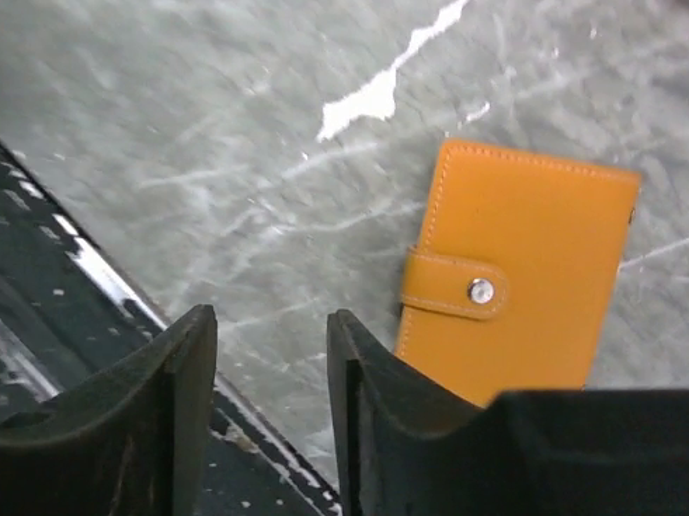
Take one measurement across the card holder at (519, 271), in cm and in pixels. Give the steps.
Actual size ≈ 7.8 cm
Edge pixels: (410, 249), (607, 303)
Size in the image = √((607 - 410)² + (303 - 249)²) = 204 px
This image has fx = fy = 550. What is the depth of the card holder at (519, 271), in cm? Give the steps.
Distance = focal length · actual size / size in the image = 550 · 7.8 / 204 = 21.0 cm
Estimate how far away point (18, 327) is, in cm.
25.4
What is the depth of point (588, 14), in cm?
20.6
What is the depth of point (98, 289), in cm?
24.8
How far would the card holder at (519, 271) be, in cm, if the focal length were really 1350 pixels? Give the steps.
Distance = focal length · actual size / size in the image = 1350 · 7.8 / 204 = 51.6 cm
